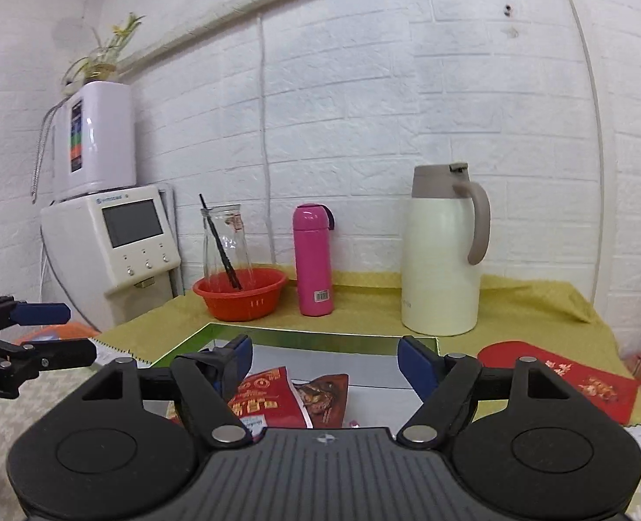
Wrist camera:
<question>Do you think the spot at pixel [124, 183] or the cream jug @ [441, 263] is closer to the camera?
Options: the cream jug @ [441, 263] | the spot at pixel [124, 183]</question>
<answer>the cream jug @ [441, 263]</answer>
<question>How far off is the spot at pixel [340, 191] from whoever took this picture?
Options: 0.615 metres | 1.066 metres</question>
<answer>0.615 metres</answer>
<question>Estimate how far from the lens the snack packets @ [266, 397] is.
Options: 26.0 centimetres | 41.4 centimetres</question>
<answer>26.0 centimetres</answer>
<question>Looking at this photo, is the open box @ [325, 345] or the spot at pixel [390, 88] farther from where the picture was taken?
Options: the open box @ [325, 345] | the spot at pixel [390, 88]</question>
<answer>the spot at pixel [390, 88]</answer>
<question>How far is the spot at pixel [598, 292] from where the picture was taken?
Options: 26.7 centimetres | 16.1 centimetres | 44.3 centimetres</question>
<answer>44.3 centimetres</answer>
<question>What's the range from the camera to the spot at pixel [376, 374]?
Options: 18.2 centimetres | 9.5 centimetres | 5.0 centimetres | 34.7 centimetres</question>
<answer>34.7 centimetres</answer>
